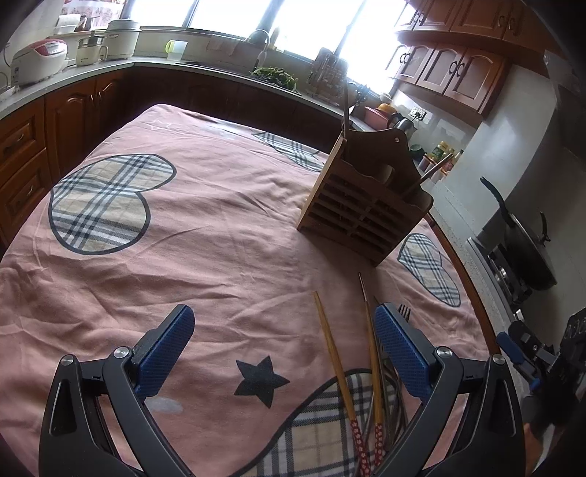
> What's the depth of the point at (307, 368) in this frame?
approx. 17.9 centimetres
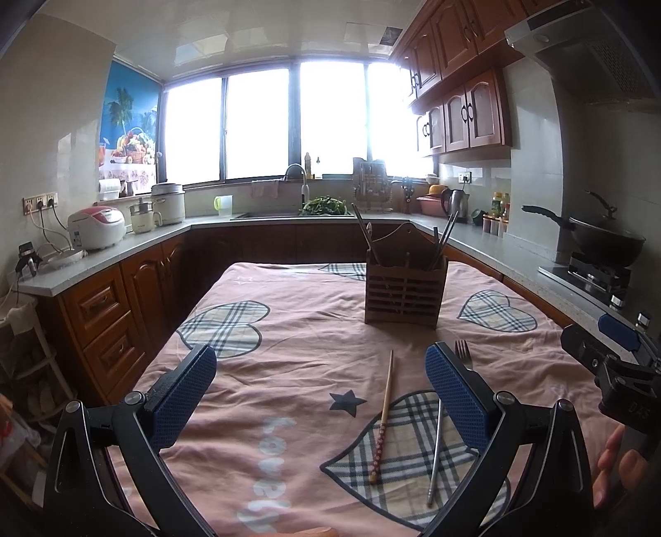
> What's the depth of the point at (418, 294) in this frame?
approx. 43.0 centimetres
